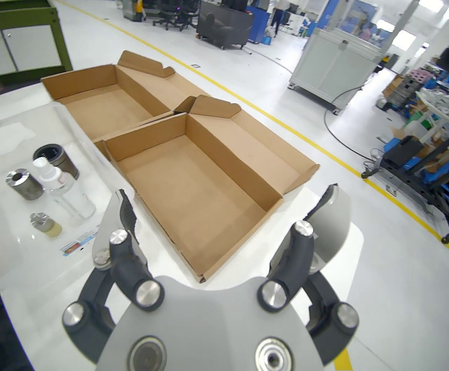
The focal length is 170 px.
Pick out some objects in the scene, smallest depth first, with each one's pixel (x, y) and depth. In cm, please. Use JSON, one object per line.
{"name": "clear spray bottle", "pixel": [61, 185], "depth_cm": 22.9}
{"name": "silver metal cylinder", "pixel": [40, 221], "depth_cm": 24.1}
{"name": "black metal cylinder", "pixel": [55, 154], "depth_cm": 30.6}
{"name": "open cardboard box", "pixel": [210, 176], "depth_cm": 41.5}
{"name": "open cardboard box", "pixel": [106, 100], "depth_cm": 50.3}
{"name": "white machine cabinet", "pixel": [334, 63], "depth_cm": 200.1}
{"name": "black office chair", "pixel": [169, 10], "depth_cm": 334.3}
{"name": "black office chair", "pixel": [189, 8], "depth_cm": 343.0}

